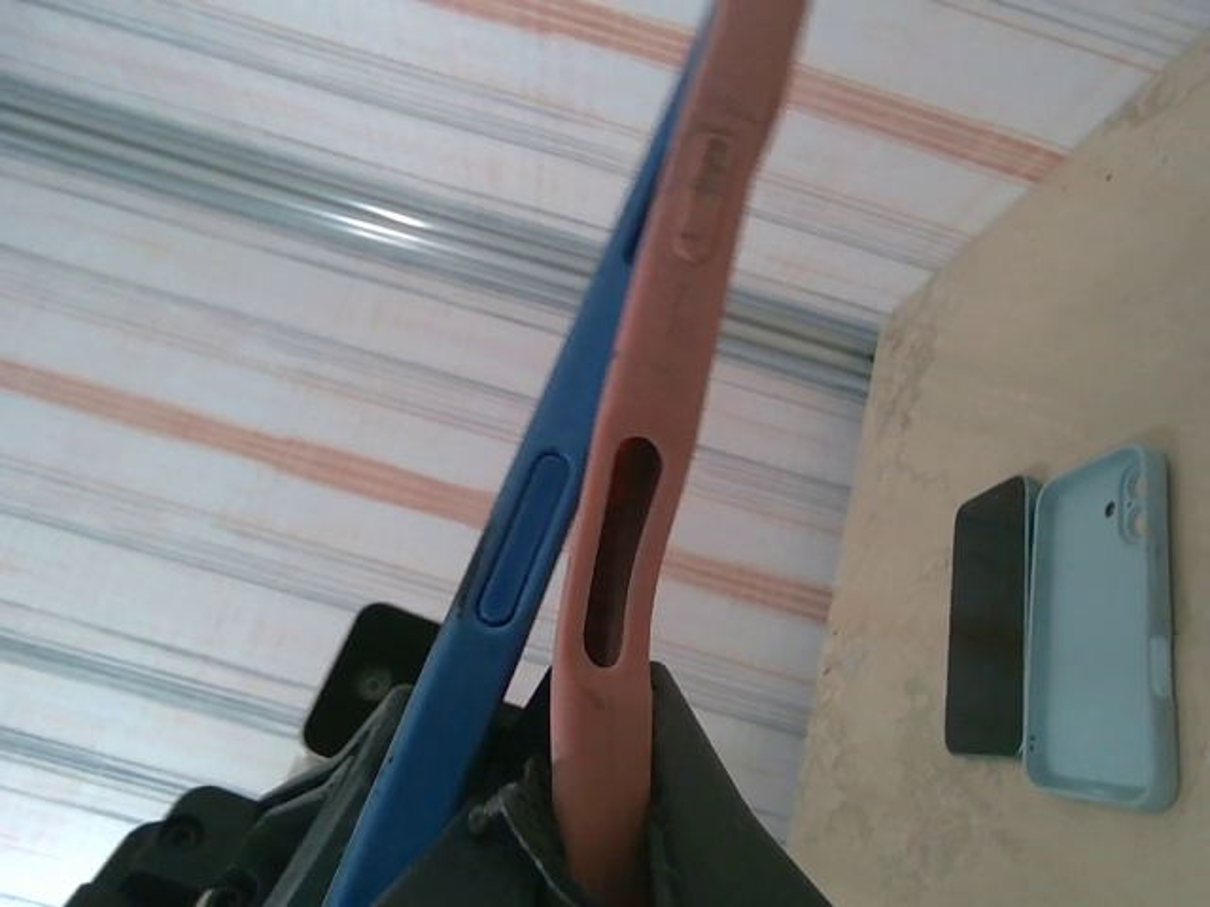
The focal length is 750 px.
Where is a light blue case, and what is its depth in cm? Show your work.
Position in the image: (1099, 624)
Edges: (1101, 458), (1101, 802)
Span in the image = 802 - 458 = 344 px
Actual span: about 15.0 cm
Depth = focal length * actual span / span in the image = 750 * 15.0 / 344 = 32.7 cm
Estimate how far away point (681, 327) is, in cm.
7.5
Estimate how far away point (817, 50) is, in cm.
44.8
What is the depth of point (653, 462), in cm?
7.3
